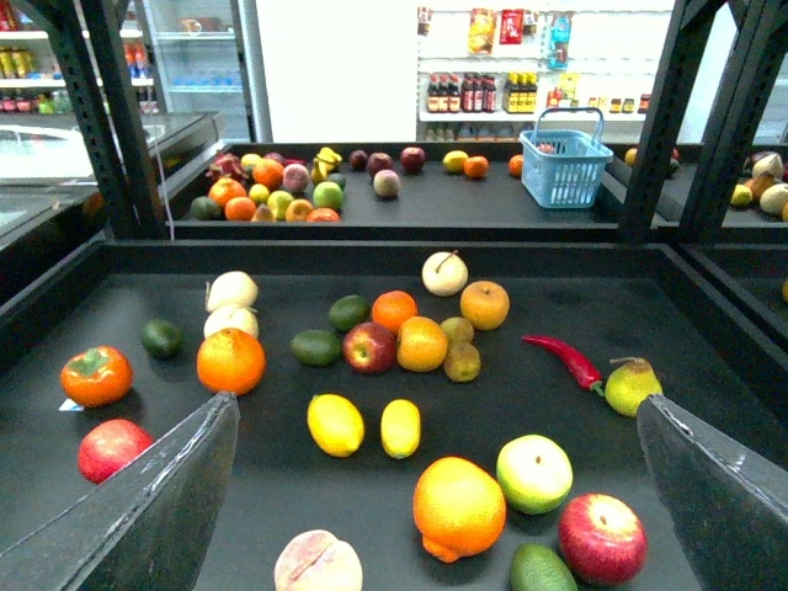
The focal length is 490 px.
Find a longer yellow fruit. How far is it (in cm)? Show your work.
Position in the image: (402, 426)
Edge pixels: (401, 399), (401, 458)
Span in the image = 458 − 399 = 59 px
Physical span ≈ 7.5 cm
Depth = focal length × physical span ÷ span in the image = 490 × 7.5 ÷ 59 = 62.3 cm
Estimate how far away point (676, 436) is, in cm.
8.7
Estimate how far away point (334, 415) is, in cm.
61.5
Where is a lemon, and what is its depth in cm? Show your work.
Position in the image: (334, 424)
Edge pixels: (336, 394), (336, 456)
Span in the image = 456 − 394 = 62 px
Physical span ≈ 7.7 cm
Depth = focal length × physical span ÷ span in the image = 490 × 7.7 ÷ 62 = 60.9 cm
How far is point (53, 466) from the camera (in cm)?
61.1
